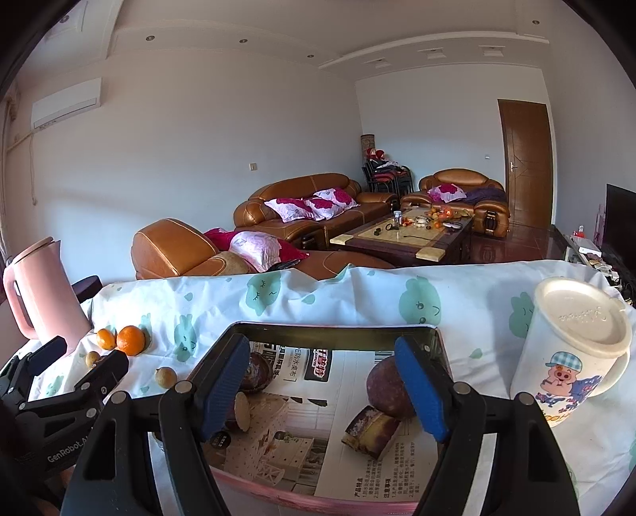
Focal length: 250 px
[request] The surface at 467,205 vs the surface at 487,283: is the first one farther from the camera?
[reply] Yes.
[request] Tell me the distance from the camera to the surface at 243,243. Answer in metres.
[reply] Roughly 1.34 m.
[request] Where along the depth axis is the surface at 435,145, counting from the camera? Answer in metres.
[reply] Roughly 3.41 m.
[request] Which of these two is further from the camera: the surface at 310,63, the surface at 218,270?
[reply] The surface at 310,63.
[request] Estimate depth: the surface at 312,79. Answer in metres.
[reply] Roughly 2.99 m.
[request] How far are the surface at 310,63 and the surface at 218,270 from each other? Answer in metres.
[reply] Roughly 3.85 m.
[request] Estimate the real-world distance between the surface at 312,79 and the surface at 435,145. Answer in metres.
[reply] Roughly 2.32 m.
